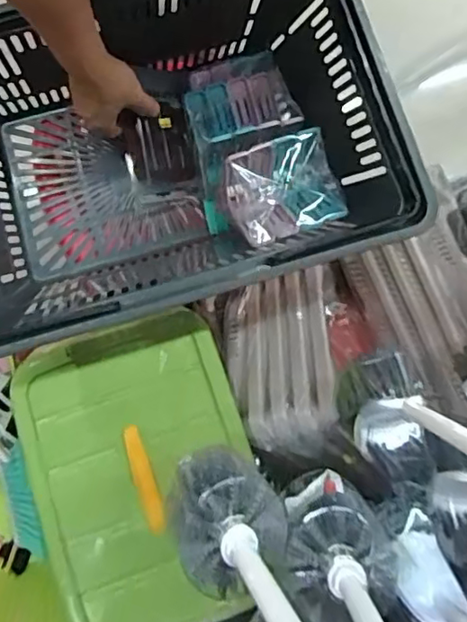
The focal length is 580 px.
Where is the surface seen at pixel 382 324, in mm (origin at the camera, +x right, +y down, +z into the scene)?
(206, 3, 909)

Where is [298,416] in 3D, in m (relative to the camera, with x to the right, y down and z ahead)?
(0.074, 0.117, 0.822)

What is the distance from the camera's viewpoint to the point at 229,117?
0.673 metres

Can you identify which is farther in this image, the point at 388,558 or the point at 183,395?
the point at 183,395

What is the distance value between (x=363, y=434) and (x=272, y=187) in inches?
9.60

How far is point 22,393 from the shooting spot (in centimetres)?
76.7

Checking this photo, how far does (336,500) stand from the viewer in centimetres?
55.8

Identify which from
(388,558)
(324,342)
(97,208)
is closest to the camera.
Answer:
(388,558)

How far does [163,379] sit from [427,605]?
1.187 ft

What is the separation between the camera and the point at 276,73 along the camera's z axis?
27.06 inches

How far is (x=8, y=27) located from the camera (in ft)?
1.627

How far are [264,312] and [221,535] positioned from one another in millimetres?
442

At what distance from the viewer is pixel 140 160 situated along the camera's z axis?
0.665 meters

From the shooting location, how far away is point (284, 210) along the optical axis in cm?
63.2

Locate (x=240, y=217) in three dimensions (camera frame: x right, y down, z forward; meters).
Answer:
(0.007, -0.107, 0.647)

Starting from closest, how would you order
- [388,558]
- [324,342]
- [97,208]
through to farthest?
[388,558]
[97,208]
[324,342]

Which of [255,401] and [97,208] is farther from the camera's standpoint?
[255,401]

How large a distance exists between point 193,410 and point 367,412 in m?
0.291

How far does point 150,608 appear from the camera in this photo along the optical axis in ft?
2.727

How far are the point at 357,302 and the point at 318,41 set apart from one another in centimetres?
43.4

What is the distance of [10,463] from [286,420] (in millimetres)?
438

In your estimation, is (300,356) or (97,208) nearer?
(97,208)

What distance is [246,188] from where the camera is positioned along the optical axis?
0.638m
